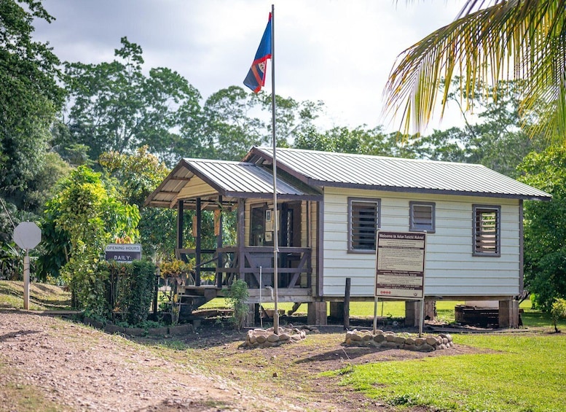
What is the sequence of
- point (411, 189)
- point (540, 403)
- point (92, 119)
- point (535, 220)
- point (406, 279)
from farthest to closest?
1. point (92, 119)
2. point (535, 220)
3. point (411, 189)
4. point (406, 279)
5. point (540, 403)

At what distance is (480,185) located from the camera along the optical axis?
21438mm

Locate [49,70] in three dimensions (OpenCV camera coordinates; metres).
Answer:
(-7.79, -4.53, 24.94)

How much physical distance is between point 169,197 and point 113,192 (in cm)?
539

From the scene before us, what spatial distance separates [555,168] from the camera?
26.7 m

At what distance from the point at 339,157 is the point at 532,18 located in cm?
1466

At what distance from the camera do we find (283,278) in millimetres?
19750

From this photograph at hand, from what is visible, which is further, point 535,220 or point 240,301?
point 535,220

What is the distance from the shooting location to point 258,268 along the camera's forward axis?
708 inches

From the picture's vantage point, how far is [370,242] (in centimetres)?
1973

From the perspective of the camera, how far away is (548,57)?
7.82 m

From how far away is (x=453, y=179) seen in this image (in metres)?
21.7

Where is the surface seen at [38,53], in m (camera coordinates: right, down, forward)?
(-8.07, -5.02, 24.61)

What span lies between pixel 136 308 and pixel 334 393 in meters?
7.70

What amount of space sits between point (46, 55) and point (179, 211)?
7866 millimetres

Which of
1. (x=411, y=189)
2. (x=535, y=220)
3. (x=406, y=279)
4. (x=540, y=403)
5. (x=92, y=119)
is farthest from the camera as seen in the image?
(x=92, y=119)

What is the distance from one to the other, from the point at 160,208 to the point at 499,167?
27706 millimetres

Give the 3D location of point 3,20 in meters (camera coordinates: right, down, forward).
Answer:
(-8.99, -5.97, 23.97)

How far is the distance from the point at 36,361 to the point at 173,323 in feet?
26.4

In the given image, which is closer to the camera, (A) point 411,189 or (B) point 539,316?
(A) point 411,189

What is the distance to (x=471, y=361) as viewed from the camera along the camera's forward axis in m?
12.0

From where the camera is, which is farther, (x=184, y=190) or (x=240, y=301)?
(x=184, y=190)

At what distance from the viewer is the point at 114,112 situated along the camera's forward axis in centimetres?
5538
